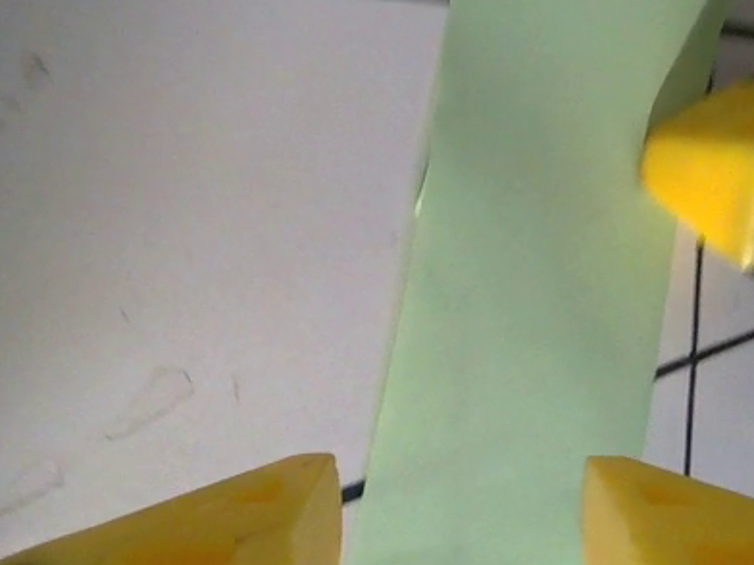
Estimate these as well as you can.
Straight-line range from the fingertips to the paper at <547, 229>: 3.8 in.
